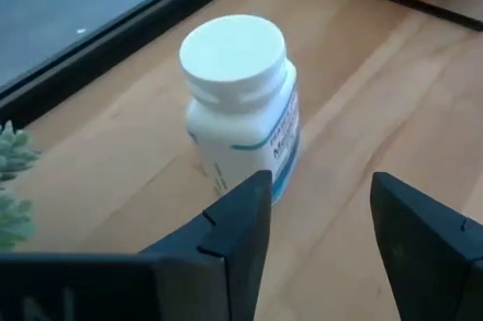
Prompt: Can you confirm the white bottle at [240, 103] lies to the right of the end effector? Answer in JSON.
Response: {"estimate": false}

